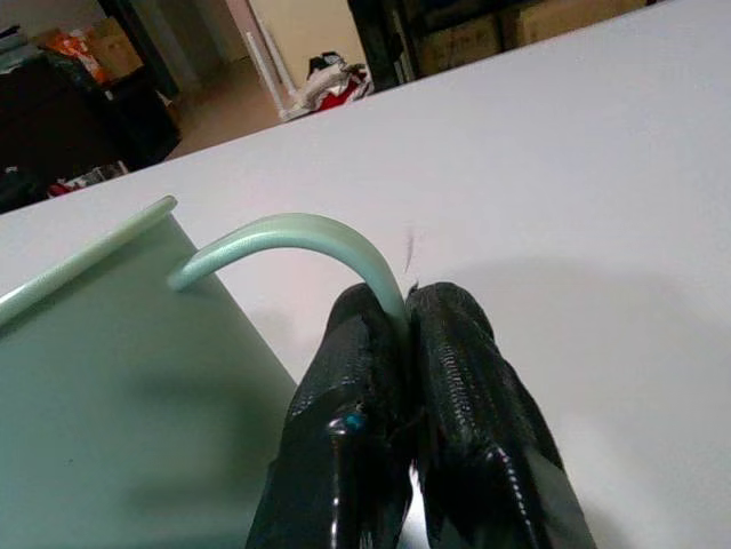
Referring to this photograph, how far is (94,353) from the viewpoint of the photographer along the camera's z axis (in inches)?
3.15

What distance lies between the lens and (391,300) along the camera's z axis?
0.08 m

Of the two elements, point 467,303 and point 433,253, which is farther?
point 433,253

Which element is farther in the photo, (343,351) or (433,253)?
(433,253)

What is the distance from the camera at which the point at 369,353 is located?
69mm

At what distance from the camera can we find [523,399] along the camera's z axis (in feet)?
0.21

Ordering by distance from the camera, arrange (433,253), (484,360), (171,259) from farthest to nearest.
(433,253) > (171,259) > (484,360)

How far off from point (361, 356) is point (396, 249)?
156 millimetres

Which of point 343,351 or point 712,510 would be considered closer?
point 343,351

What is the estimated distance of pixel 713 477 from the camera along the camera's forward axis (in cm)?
10.9

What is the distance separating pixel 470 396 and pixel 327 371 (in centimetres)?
2.0

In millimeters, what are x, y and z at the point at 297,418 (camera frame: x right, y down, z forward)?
(-9, 20, 64)

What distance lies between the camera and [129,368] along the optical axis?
0.08 meters

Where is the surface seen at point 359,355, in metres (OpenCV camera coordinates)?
(-0.001, 0.012, 0.069)

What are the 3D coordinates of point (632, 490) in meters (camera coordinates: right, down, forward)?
(0.065, 0.052, 0.112)

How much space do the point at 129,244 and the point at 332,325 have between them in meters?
0.04

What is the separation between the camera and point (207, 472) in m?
0.09

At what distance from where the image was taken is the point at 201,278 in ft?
0.31

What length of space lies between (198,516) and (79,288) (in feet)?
0.16

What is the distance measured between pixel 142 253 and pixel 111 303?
1.1cm

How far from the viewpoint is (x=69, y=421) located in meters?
0.08

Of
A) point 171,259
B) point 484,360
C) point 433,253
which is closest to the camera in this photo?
point 484,360

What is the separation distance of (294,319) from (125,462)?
0.396ft
